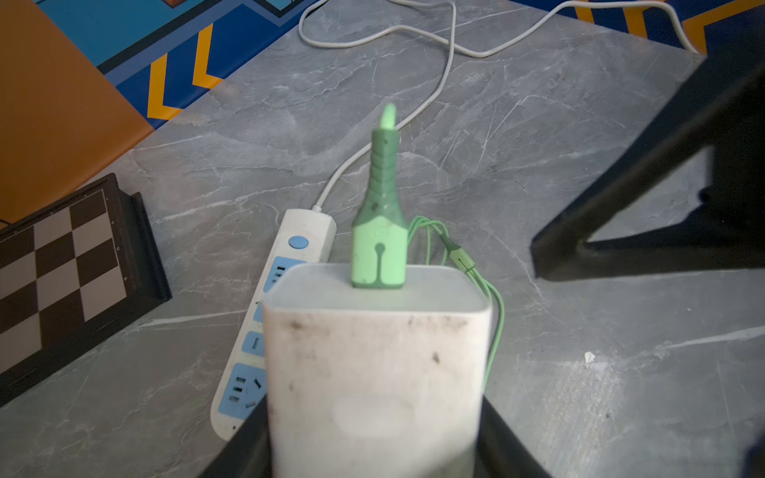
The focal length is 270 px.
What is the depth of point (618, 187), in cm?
7.6
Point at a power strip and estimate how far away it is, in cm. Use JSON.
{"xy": [306, 230], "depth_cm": 26.7}
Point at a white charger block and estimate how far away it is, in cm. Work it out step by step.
Location: (375, 357)
Opposite edges: (267, 370), (484, 370)
Apparent size = 484 - 267 = 217 px
Actual size ~ 5.0 cm
Depth = focal length * actual size / apparent size = 270 * 5.0 / 217 = 6.2 cm
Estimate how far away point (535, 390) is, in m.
0.22
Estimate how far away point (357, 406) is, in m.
0.06
